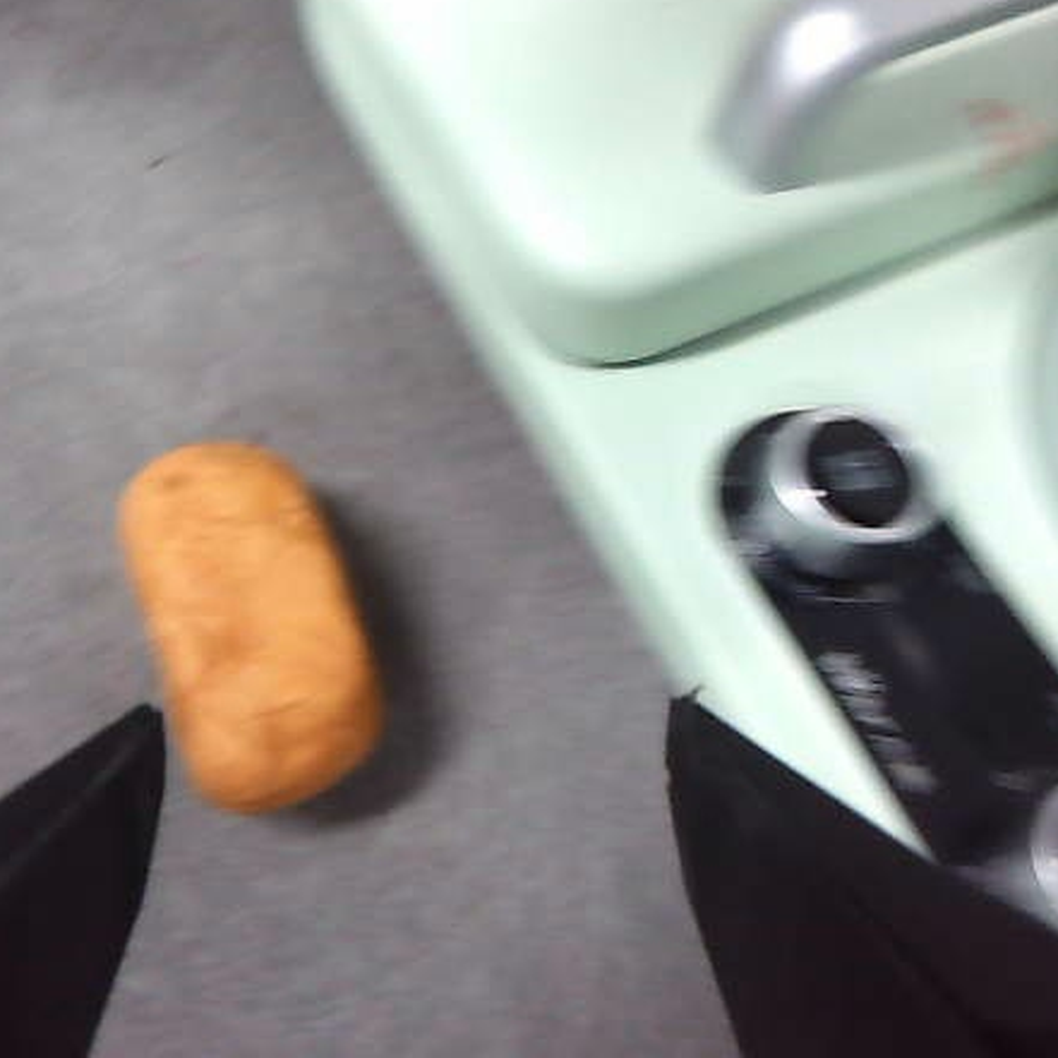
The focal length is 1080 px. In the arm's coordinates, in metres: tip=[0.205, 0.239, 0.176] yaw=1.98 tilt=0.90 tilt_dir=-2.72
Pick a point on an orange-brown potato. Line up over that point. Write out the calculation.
Orange-brown potato: at (245, 620)
Spot straight below the gripper: (414, 932)
Error right in the picture ≈ -0.038 m
Error up in the picture ≈ 0.057 m
Picture right, in the arm's axes = (cos(yaw), sin(yaw)) = (cos(1.98), sin(1.98)) = (-0.398, 0.917)
Picture up, in the arm's axes = (-sin(yaw), cos(yaw)) = (-0.917, -0.398)
Move = error right · picture right + error up · picture up = -0.038 · (-0.398, 0.917) + 0.057 · (-0.917, -0.398) = (-0.037, -0.058) m
Goal = tip + move = (0.205, 0.239) + (-0.037, -0.058) = (0.168, 0.181) m
Distance to move = √((-0.037)² + (-0.058)²) = 0.069 m
Lined up before the move (within 0.02 m)? 0.069 ≥ 0.02, so no
